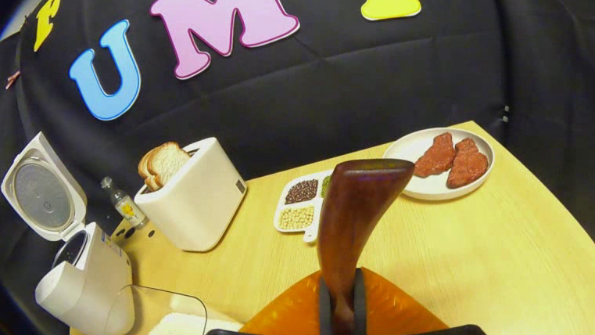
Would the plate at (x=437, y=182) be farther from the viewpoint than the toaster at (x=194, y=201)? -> No
